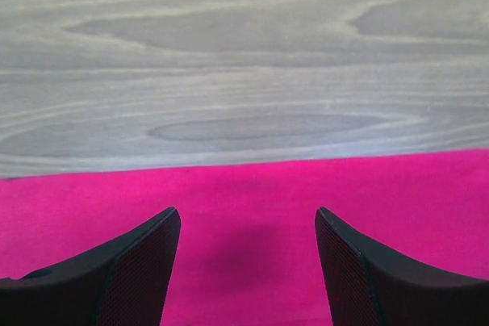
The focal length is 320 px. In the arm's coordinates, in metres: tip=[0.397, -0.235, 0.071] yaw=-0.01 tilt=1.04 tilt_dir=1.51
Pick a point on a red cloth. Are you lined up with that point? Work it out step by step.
Red cloth: pixel (246, 304)
Going straight down, the gripper lands at: (242, 218)
Gap right in the image: about 0.003 m
Gap up in the image: about -0.051 m
Image right, in the arm's axes = (cos(yaw), sin(yaw)) = (cos(-0.01), sin(-0.01)) = (1.000, -0.010)
Image up, in the arm's axes = (-sin(yaw), cos(yaw)) = (0.010, 1.000)
Move = gap right * image right + gap up * image up = 0.003 * (1.000, -0.010) + (-0.051) * (0.010, 1.000) = (0.002, -0.051) m
New position = tip + move = (0.397, -0.235) + (0.002, -0.051) = (0.399, -0.286) m
Distance to move = sqrt(0.002^2 + (-0.051)^2) = 0.051 m
Lined up (within 0.02 m)? 0.051 >= 0.02, so no
